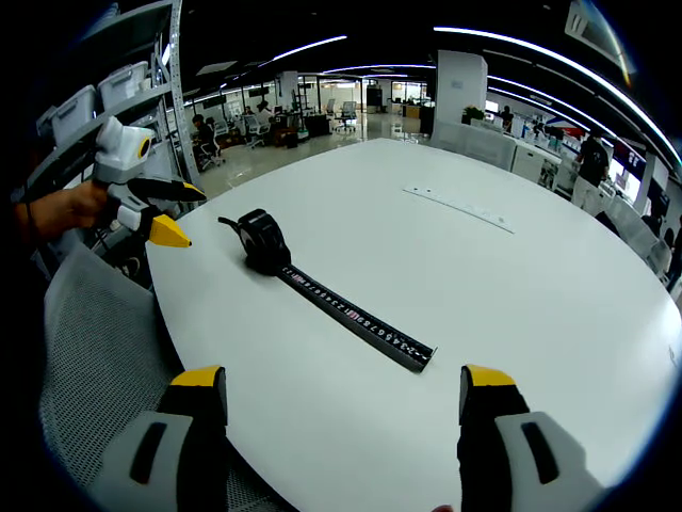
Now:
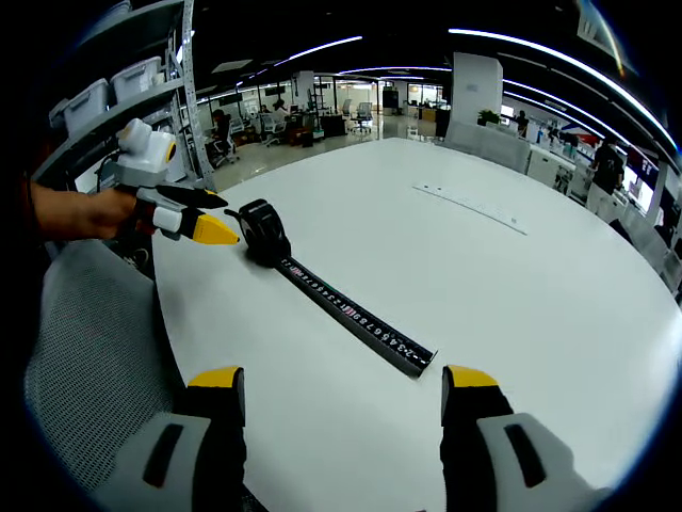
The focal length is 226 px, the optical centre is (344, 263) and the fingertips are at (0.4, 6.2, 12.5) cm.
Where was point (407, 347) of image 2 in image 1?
[409, 345]
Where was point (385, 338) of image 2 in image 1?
[388, 338]
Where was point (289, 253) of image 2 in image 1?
[289, 261]
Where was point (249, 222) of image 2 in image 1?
[250, 232]
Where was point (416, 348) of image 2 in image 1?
[417, 345]
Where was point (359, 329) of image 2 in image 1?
[364, 331]
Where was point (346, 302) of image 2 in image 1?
[350, 306]
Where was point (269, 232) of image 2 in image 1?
[269, 241]
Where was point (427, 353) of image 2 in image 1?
[428, 350]
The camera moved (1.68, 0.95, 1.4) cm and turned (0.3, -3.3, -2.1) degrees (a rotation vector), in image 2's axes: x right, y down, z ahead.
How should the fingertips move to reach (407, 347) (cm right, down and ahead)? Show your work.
In image 1: (409, 345)
Lens distortion: small
Corrected for the turn = (409, 345) rotated by (-0.3, 3.3, 2.1) degrees = (420, 350)
Parallax in x = 420 - 407 = 13 px
Pixels from centre = 420 - 344 = 76 px
Depth = (focal length × move right - pixels from centre × move ahead) / parallax = (226 × 1.68 - 76 × 1.4) / 13 = (379.68 - 106.4) / 13 = 273.28 / 13 = 21.0 cm
Right of the camera ≈ 6.3 cm
Down from the camera ≈ 8.5 cm
Offset = (right, down, depth) - fingertips = (6.3, 8.5, 21.0) - (0.4, 6.2, 12.5) = (5.9, 2.3, 8.5) cm
Between the fingers? no
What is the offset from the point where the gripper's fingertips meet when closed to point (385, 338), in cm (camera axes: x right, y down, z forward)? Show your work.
In image 1: (388, 338)
Lens distortion: small
Corrected for the turn = (388, 338) rotated by (-0.3, 3.3, 2.1) degrees = (399, 342)
Parallax in x = 399 - 385 = 14 px
Pixels from centre = 399 - 344 = 55 px
Depth = (focal length × move right - pixels from centre × move ahead) / parallax = (226 × 1.68 - 55 × 1.4) / 14 = (379.68 - 77) / 14 = 302.68 / 14 = 21.6 cm
Right of the camera ≈ 4.1 cm
Down from the camera ≈ 7.6 cm
Offset = (right, down, depth) - fingertips = (4.1, 7.6, 21.6) - (0.4, 6.2, 12.5) = (3.7, 1.4, 9.1) cm
Between the fingers? no
